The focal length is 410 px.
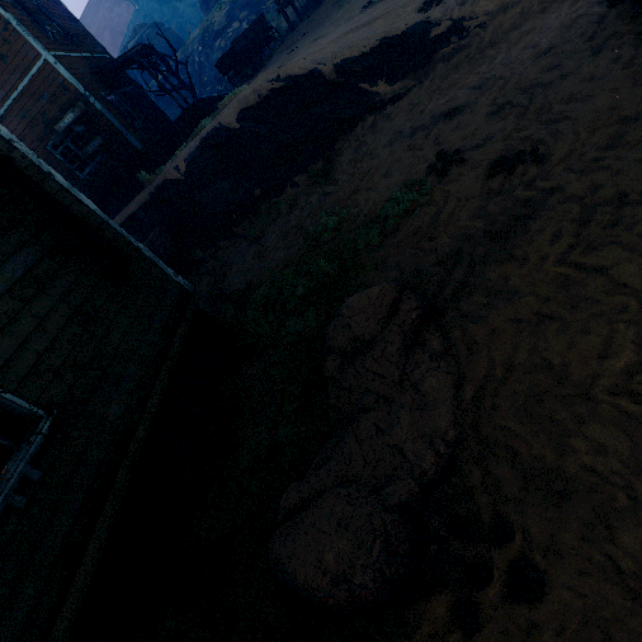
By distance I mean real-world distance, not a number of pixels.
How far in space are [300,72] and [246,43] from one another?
11631mm

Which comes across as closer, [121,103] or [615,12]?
[615,12]

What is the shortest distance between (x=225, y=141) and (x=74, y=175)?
899 centimetres

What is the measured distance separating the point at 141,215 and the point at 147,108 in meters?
11.6

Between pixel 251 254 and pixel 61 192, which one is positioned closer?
pixel 61 192

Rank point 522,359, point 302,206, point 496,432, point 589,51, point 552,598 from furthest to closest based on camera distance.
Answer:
point 302,206
point 589,51
point 522,359
point 496,432
point 552,598

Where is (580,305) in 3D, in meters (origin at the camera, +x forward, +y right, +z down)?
(3.23, 2.07, -0.12)

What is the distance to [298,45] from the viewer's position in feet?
59.2

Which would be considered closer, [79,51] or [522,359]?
[522,359]

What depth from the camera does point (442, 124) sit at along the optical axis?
7400mm

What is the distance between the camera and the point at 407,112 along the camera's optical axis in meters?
9.17

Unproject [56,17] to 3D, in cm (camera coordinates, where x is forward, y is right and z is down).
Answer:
(1822, -1140, -1305)

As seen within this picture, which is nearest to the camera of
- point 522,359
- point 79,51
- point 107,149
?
point 522,359

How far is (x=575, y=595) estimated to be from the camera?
2.08 m

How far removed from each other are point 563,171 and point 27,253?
6.13 metres

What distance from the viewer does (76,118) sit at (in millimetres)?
14596

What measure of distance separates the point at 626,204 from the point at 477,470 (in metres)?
2.69

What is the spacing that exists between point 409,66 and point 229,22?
97.0 feet

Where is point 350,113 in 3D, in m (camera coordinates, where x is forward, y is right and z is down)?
(10.35, 0.75, -5.13)

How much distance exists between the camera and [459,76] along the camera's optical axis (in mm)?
8380

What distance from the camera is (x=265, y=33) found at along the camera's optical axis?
2105 cm

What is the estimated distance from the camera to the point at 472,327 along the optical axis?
3780 millimetres

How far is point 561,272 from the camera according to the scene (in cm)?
355
